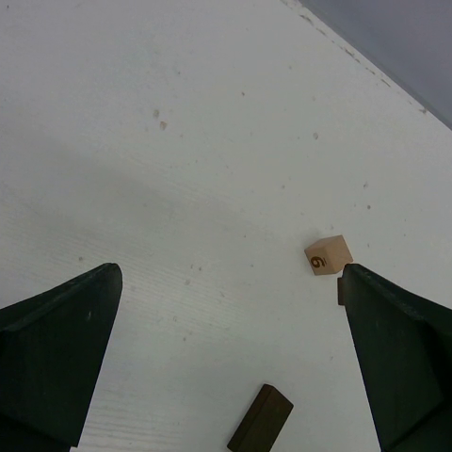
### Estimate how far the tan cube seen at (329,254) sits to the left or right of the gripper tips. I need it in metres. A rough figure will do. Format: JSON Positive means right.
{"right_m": 0.09}

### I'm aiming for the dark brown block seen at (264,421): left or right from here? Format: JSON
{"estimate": "right"}

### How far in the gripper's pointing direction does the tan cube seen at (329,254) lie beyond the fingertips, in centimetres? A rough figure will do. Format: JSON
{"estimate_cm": 14}

